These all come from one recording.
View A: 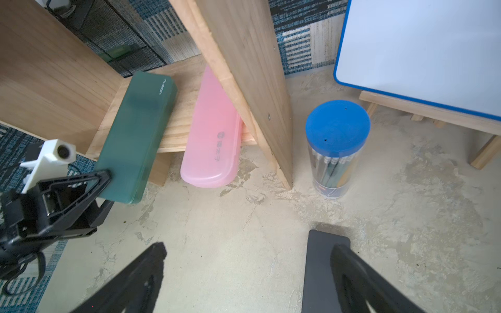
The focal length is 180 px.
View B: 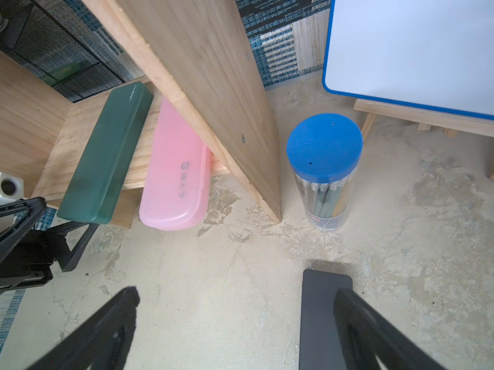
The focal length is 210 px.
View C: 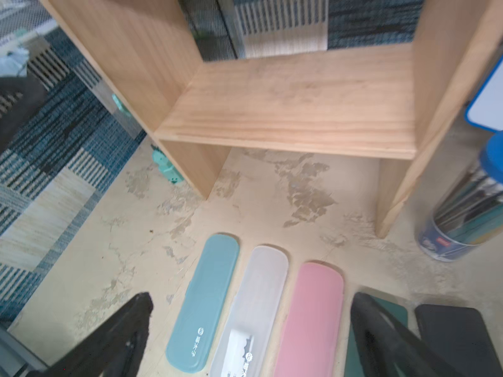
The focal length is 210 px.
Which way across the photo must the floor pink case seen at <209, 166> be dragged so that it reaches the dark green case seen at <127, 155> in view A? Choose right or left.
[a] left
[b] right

[a] left

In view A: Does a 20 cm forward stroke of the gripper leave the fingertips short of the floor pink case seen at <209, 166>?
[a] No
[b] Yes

[a] No

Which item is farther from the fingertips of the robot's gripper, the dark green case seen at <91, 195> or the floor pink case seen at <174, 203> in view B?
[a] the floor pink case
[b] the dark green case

[b] the dark green case

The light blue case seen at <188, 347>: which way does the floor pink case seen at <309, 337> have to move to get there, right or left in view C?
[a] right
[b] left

[b] left

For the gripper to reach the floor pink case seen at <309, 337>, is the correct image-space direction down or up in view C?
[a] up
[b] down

[b] down

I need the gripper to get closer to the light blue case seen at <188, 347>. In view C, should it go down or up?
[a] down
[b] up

[a] down

